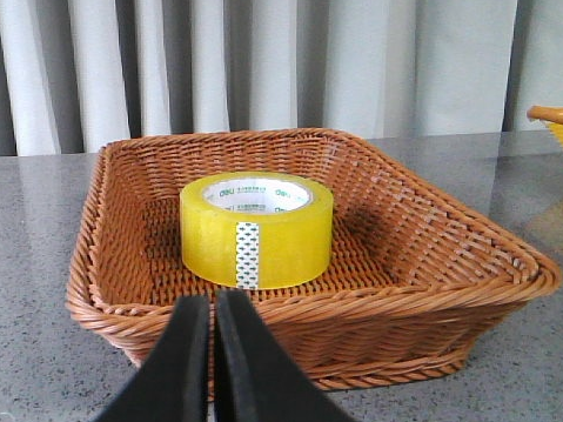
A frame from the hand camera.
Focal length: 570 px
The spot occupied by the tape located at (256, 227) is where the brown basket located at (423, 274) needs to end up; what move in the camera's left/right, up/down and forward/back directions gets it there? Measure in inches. 4.2 to the left, 1.2 up, 0.3 back
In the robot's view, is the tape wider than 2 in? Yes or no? Yes.
